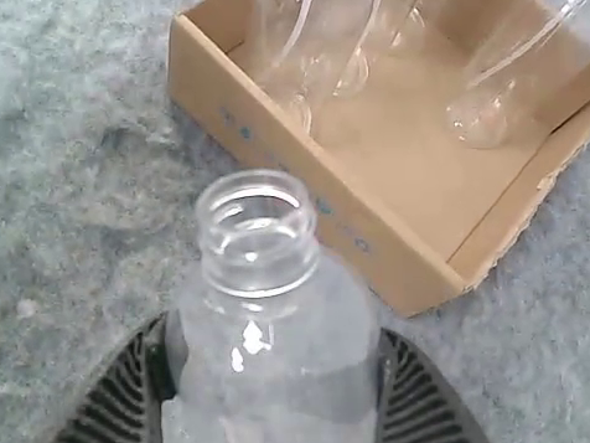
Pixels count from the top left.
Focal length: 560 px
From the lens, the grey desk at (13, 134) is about 9.7 inches away.
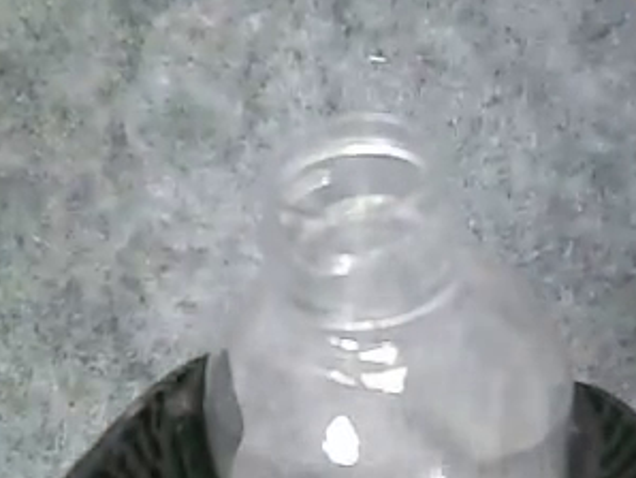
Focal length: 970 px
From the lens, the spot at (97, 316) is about 7.8 inches away.
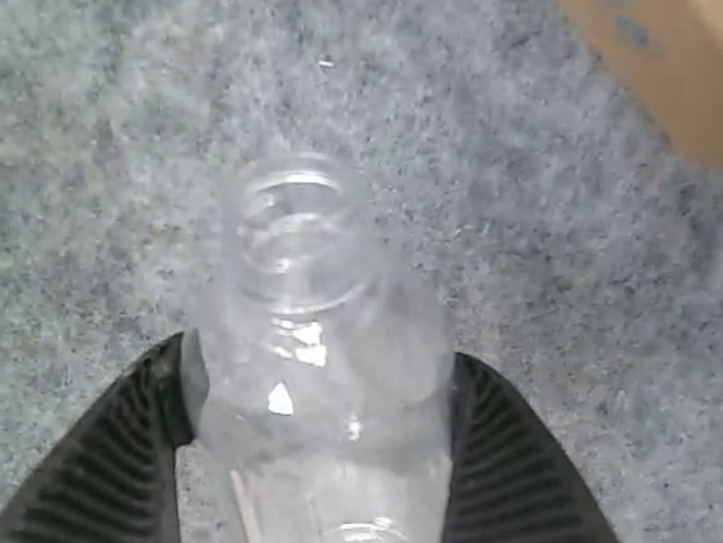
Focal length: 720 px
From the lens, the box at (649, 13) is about 5.2 inches away.
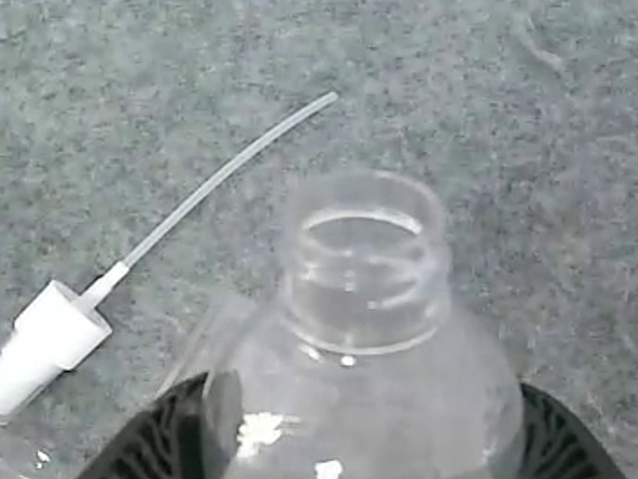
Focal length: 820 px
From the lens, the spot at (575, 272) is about 9.4 inches away.
